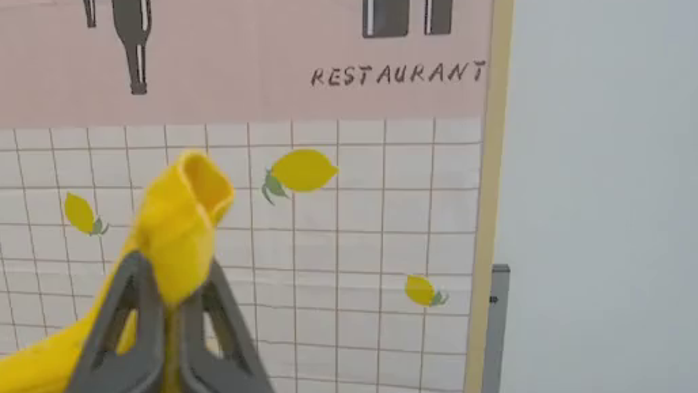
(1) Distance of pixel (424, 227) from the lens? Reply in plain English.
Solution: From where the picture was taken, pixel (424, 227) is about 0.789 m away.
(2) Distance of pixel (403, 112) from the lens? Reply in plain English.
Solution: From where the picture was taken, pixel (403, 112) is about 0.751 m away.
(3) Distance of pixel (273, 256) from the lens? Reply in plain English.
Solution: From where the picture was taken, pixel (273, 256) is about 0.804 m away.
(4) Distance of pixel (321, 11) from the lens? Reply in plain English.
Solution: From where the picture was taken, pixel (321, 11) is about 0.721 m away.
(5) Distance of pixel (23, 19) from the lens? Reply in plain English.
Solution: From where the picture was taken, pixel (23, 19) is about 0.717 m away.
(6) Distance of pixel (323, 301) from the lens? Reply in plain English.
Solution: From where the picture was taken, pixel (323, 301) is about 0.819 m away.
